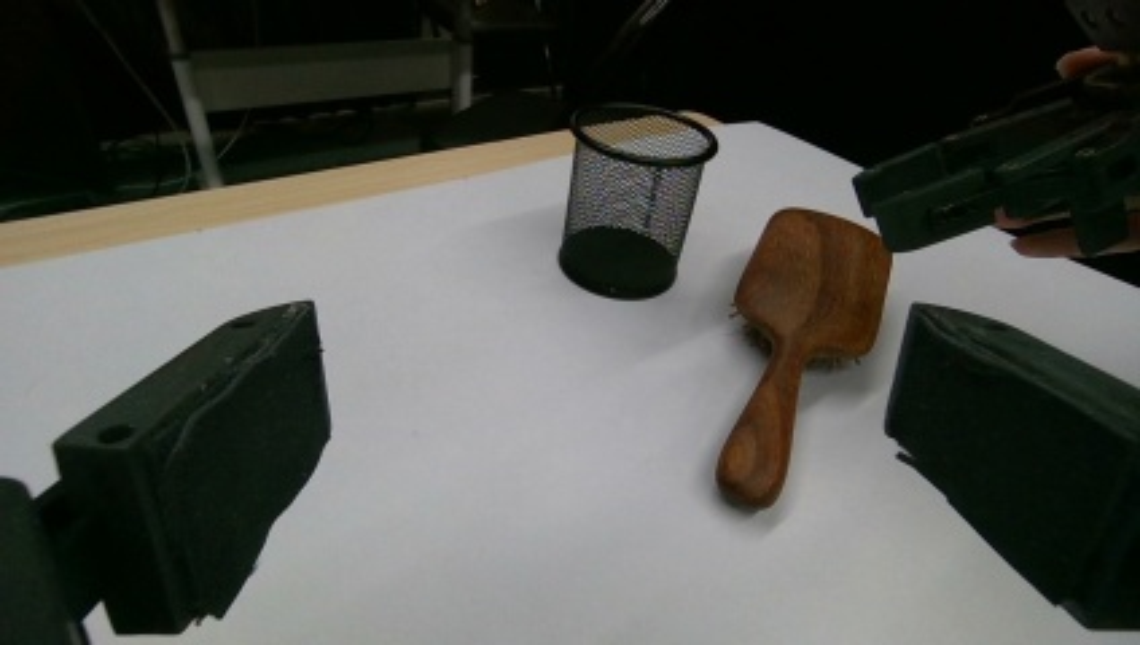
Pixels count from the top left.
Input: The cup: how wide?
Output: I'd say 8 centimeters.
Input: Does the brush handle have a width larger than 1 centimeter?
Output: yes
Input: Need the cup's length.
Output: around 13 centimeters
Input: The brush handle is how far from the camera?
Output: About 27 centimeters from the camera.
